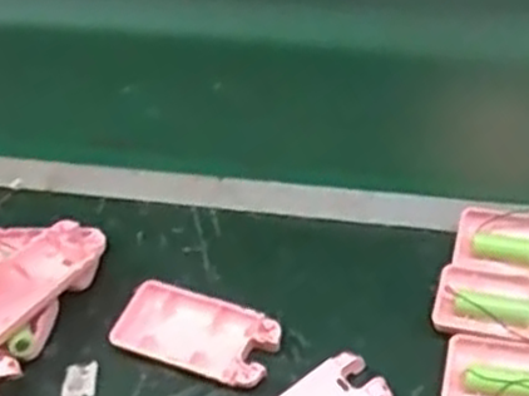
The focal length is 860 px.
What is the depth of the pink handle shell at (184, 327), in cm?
49.8
